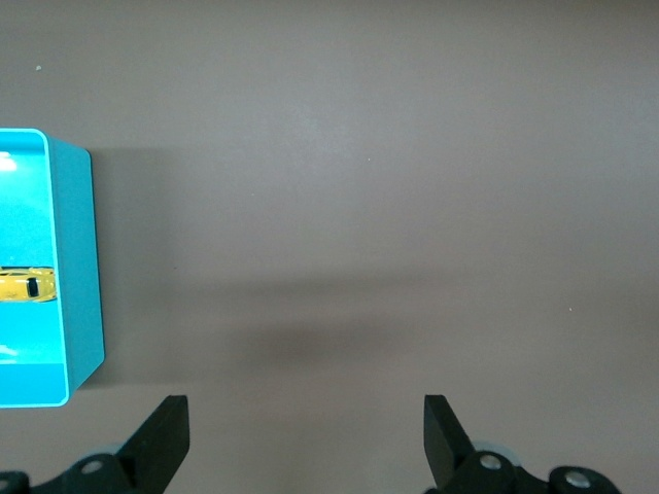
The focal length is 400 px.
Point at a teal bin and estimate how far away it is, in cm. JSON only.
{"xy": [39, 198], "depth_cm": 53.1}
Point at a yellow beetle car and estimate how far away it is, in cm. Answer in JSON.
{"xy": [22, 283], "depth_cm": 50.4}
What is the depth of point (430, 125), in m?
0.545
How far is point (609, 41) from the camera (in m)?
0.540
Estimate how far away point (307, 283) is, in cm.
56.9
